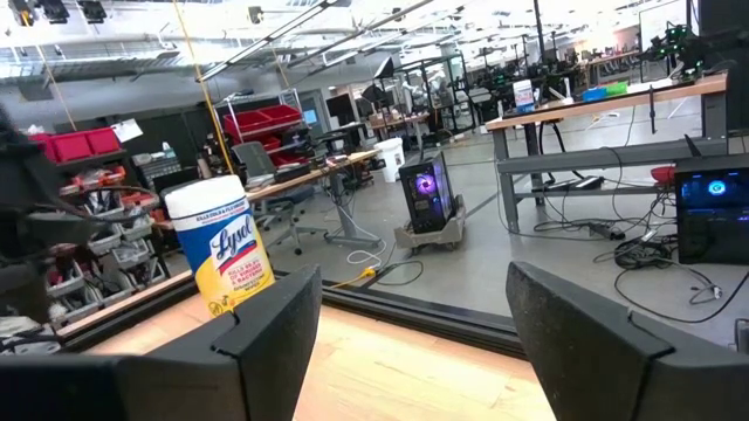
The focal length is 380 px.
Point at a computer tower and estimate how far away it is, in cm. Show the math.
Position in the image: (425, 179)
Edges: (421, 163), (437, 231)
Size in pixels = sqrt((437 - 421)^2 + (231 - 163)^2) = 70 px
True size: about 48.0 cm
Depth = focal length * true size / size in pixels = 380 * 48.0 / 70 = 260.6 cm
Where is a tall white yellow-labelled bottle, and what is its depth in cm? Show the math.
Position in the image: (208, 208)
Edges: (186, 256), (256, 229)
Size in pixels = sqrt((256 - 186)^2 + (256 - 229)^2) = 75 px
True size: about 9.8 cm
Depth = focal length * true size / size in pixels = 380 * 9.8 / 75 = 49.7 cm
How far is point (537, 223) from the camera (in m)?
2.646
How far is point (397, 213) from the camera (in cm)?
360.8
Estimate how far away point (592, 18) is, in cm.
409.9
